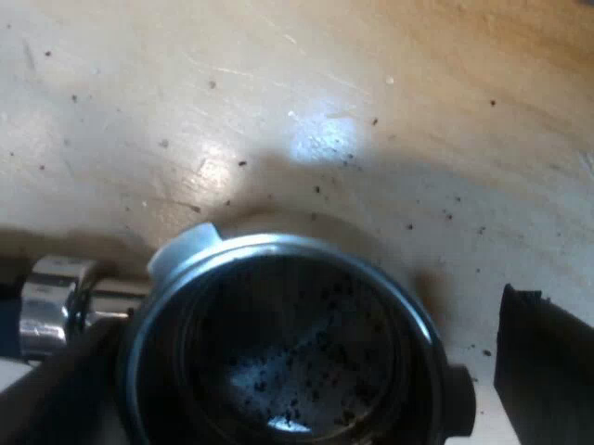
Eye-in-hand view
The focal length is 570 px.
Give me the depth of the spot at (422, 251). No need to be exact.
13 cm.
How far is the wooden table at (278, 83) from me, looking through this camera? No need to be exact.
12 cm.
Next, the distance between the wooden table at (278, 83) and the spot at (9, 313). No need to be exact.
8 cm.
